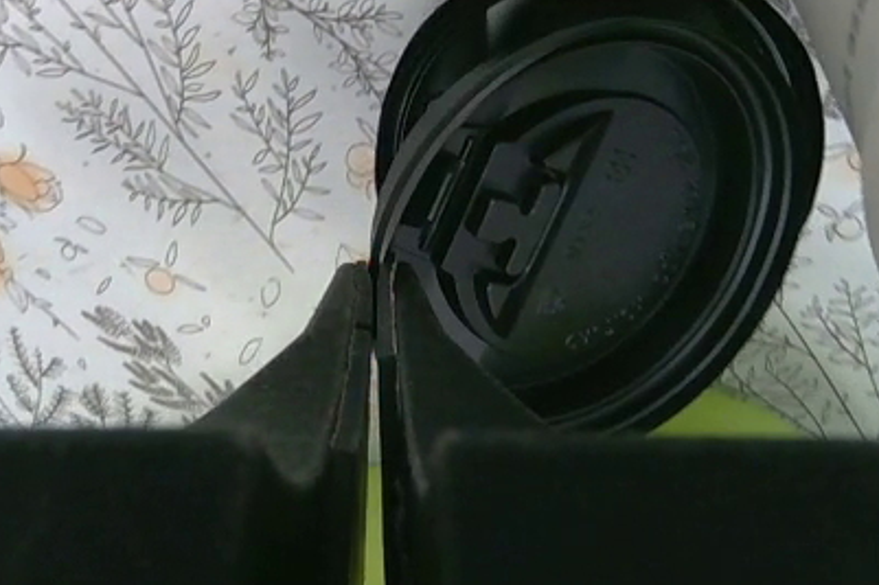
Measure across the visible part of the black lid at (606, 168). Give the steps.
Real span ≈ 9.1 cm
Edge pixels: (432, 18), (765, 306)
Span in the image = sqrt((765 - 432)^2 + (306 - 18)^2) = 440 px
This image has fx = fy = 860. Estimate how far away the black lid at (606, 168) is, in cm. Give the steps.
Distance from the camera = focal length * real span / span in the image = 860 * 9.1 / 440 = 17.8 cm
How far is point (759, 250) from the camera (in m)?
0.172
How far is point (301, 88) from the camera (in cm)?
21.6
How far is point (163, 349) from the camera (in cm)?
26.9
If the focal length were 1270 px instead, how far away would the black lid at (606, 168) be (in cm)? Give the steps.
Distance from the camera = focal length * real span / span in the image = 1270 * 9.1 / 440 = 26.3 cm
